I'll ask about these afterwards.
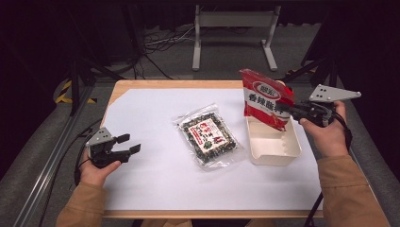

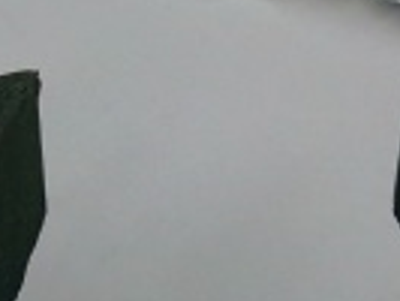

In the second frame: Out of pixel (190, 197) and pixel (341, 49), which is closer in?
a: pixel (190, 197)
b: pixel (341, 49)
a: pixel (190, 197)
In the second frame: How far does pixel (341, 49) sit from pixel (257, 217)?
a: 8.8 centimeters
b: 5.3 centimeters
a: 8.8 centimeters
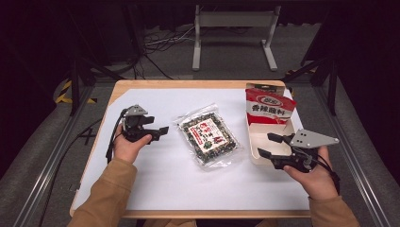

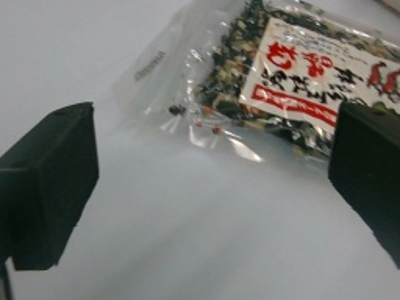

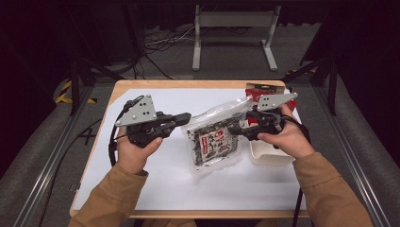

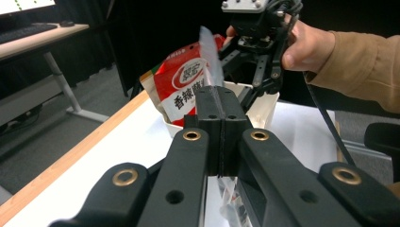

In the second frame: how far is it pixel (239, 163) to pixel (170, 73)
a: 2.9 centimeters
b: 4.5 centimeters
b: 4.5 centimeters
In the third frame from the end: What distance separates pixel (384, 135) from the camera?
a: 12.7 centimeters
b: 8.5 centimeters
b: 8.5 centimeters
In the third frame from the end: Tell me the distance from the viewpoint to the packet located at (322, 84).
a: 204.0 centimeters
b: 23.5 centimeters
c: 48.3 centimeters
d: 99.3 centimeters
b: 23.5 centimeters
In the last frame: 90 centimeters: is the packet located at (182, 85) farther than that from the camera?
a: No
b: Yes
a: No
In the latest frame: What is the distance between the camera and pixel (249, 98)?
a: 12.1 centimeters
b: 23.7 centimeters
b: 23.7 centimeters
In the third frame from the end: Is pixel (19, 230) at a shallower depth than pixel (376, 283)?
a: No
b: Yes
b: Yes
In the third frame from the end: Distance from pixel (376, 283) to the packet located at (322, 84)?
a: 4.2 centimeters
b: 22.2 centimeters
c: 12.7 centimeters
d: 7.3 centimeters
c: 12.7 centimeters
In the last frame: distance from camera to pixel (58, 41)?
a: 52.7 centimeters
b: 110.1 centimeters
b: 110.1 centimeters
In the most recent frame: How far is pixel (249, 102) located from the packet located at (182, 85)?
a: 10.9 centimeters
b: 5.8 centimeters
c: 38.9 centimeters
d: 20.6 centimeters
d: 20.6 centimeters
